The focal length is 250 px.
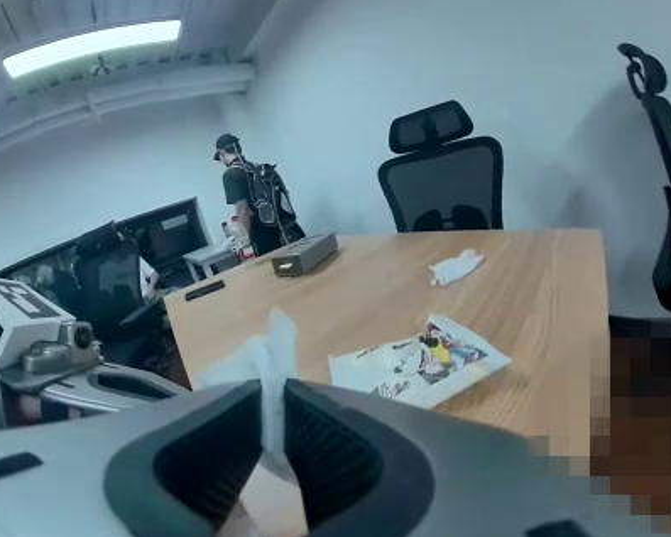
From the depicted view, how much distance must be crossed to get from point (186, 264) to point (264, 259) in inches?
85.52

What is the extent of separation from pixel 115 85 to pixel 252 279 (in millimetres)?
2405

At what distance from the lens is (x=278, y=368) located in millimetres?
106

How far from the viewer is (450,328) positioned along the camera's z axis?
0.967ft

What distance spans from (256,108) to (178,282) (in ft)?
7.502

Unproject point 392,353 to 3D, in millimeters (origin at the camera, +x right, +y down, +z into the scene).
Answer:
(64, 92, 278)

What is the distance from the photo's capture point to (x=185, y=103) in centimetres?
231.4

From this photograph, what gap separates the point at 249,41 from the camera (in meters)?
1.891

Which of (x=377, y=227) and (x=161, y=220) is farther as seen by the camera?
(x=161, y=220)

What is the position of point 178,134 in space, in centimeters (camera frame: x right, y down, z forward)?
(-174.4, -157.7, 234.3)

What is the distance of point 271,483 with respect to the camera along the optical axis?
190 millimetres

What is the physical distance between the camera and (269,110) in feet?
7.805

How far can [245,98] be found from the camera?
2.583m

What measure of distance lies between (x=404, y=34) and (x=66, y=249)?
3.523 m

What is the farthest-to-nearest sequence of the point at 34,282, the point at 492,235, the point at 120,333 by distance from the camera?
the point at 34,282, the point at 120,333, the point at 492,235

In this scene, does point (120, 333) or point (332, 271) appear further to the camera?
point (120, 333)

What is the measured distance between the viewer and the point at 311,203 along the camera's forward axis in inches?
99.67
